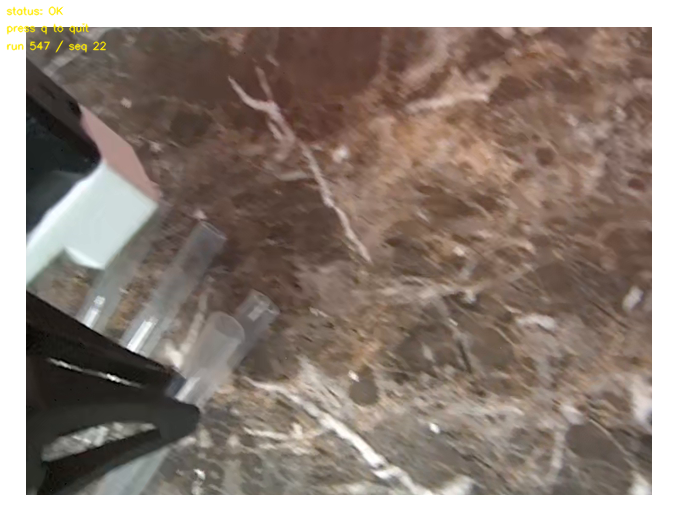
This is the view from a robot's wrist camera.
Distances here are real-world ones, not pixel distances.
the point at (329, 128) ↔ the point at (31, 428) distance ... 19.7 centimeters
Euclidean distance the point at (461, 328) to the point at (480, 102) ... 10.0 centimeters
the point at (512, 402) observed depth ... 21.1 centimeters
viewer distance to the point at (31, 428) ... 17.6 centimeters
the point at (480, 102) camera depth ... 26.2 centimeters
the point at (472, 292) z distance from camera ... 23.5 centimeters
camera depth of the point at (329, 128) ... 31.3 centimeters
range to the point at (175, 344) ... 32.8 centimeters
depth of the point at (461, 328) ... 23.2 centimeters
